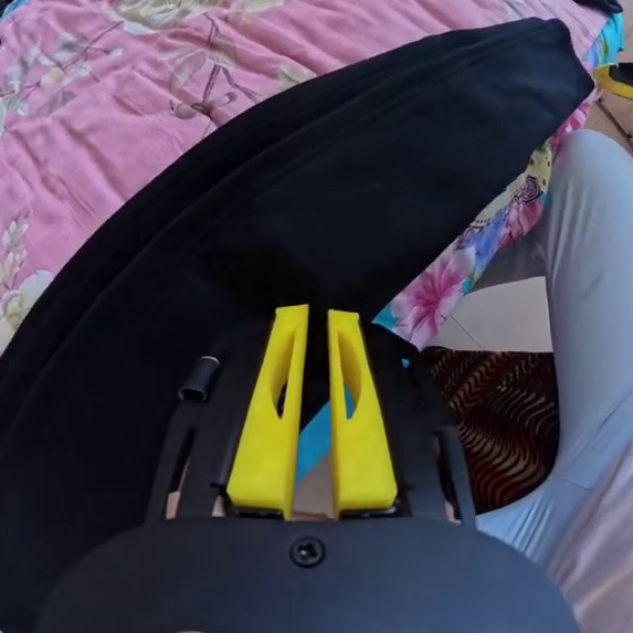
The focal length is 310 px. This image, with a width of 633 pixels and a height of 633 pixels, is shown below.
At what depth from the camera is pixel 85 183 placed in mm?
273

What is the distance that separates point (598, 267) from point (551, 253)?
0.273ft

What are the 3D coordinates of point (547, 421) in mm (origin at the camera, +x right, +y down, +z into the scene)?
(350, 162, 383)

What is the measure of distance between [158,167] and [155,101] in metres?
0.101

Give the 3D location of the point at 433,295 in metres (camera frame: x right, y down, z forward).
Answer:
(0.133, -0.023, 0.340)

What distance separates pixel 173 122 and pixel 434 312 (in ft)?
1.219

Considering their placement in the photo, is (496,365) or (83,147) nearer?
(83,147)

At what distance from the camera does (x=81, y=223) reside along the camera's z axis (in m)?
0.268

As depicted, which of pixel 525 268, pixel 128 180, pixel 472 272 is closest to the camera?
pixel 128 180

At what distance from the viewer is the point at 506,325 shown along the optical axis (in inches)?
38.20

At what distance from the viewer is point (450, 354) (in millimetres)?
807

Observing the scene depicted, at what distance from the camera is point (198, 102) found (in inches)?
11.17

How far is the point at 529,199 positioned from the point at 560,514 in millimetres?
431

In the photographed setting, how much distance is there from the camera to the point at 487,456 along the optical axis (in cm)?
46.1

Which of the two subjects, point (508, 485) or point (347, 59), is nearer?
point (347, 59)

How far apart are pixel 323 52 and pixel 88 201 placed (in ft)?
1.037

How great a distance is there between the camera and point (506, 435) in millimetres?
444

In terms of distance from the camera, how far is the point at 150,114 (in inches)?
11.12

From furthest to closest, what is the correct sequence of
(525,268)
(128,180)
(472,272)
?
1. (525,268)
2. (472,272)
3. (128,180)

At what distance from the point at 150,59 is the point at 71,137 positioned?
0.146 meters

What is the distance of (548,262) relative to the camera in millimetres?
393

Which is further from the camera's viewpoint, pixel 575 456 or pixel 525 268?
pixel 525 268

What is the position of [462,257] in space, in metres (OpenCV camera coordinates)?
(0.172, -0.068, 0.340)
